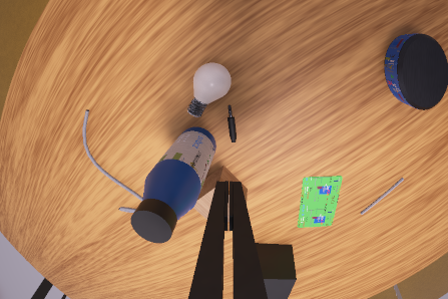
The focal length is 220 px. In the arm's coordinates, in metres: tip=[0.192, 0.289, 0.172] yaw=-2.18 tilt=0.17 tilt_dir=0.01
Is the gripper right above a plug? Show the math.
Plug: at (232, 125)
Where the gripper would land: (238, 134)
Gap right in the picture ≈ -0.007 m
Gap up in the picture ≈ 0.012 m
Picture right, in the arm's axes = (cos(yaw), sin(yaw)) = (cos(-2.18), sin(-2.18)) = (-0.572, -0.820)
Picture up, in the arm's axes = (-sin(yaw), cos(yaw)) = (0.820, -0.572)
Move = gap right × picture right + gap up × picture up = -0.007 × (-0.572, -0.820) + 0.012 × (0.820, -0.572) = (0.014, -0.001) m
Target = tip + move = (0.192, 0.289) + (0.014, -0.001) = (0.206, 0.288) m
Distance to move = √(0.014² + (-0.001)²) = 0.014 m
Lined up (within 0.02 m)? 0.014 < 0.02, so yes
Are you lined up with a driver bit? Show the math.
Driver bit: at (380, 198)
Where the gripper would land: (238, 134)
Gap right in the picture ≈ 0.207 m
Gap up in the picture ≈ -0.079 m
Picture right, in the arm's axes = (cos(yaw), sin(yaw)) = (cos(-2.18), sin(-2.18)) = (-0.572, -0.820)
Picture up, in the arm's axes = (-sin(yaw), cos(yaw)) = (0.820, -0.572)
Move = gap right × picture right + gap up × picture up = 0.207 × (-0.572, -0.820) + (-0.079) × (0.820, -0.572) = (-0.183, -0.125) m
Target = tip + move = (0.192, 0.289) + (-0.183, -0.125) = (0.009, 0.164) m
Distance to move = √((-0.183)² + (-0.125)²) = 0.222 m
Lined up (within 0.02 m)? 0.222 ≥ 0.02, so no
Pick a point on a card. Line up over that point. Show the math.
Card: at (319, 201)
Where the gripper would land: (238, 134)
Gap right in the picture ≈ 0.112 m
Gap up in the picture ≈ -0.087 m
Picture right, in the arm's axes = (cos(yaw), sin(yaw)) = (cos(-2.18), sin(-2.18)) = (-0.572, -0.820)
Picture up, in the arm's axes = (-sin(yaw), cos(yaw)) = (0.820, -0.572)
Move = gap right × picture right + gap up × picture up = 0.112 × (-0.572, -0.820) + (-0.087) × (0.820, -0.572) = (-0.135, -0.042) m
Target = tip + move = (0.192, 0.289) + (-0.135, -0.042) = (0.057, 0.247) m
Distance to move = √((-0.135)² + (-0.042)²) = 0.141 m
Already lined up (within 0.02 m)? 0.141 ≥ 0.02, so no
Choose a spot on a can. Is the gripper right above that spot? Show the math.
Can: at (416, 70)
Where the gripper would land: (238, 134)
Gap right in the picture ≈ 0.184 m
Gap up in the picture ≈ 0.099 m
Picture right, in the arm's axes = (cos(yaw), sin(yaw)) = (cos(-2.18), sin(-2.18)) = (-0.572, -0.820)
Picture up, in the arm's axes = (-sin(yaw), cos(yaw)) = (0.820, -0.572)
Move = gap right × picture right + gap up × picture up = 0.184 × (-0.572, -0.820) + 0.099 × (0.820, -0.572) = (-0.024, -0.208) m
Target = tip + move = (0.192, 0.289) + (-0.024, -0.208) = (0.168, 0.081) m
Distance to move = √((-0.024)² + (-0.208)²) = 0.209 m
Lined up (within 0.02 m)? 0.209 ≥ 0.02, so no
